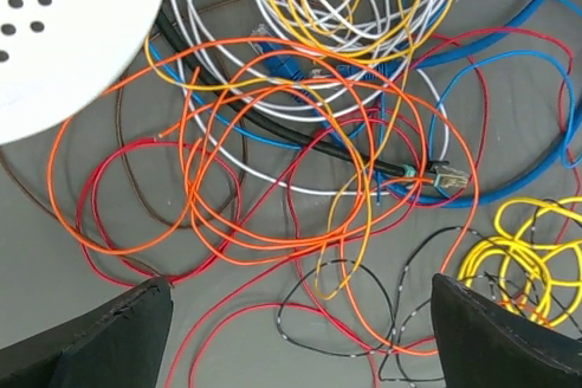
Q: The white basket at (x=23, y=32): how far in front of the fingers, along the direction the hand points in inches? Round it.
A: 5 inches
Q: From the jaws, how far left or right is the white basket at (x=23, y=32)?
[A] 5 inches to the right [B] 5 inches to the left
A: [B] 5 inches to the left
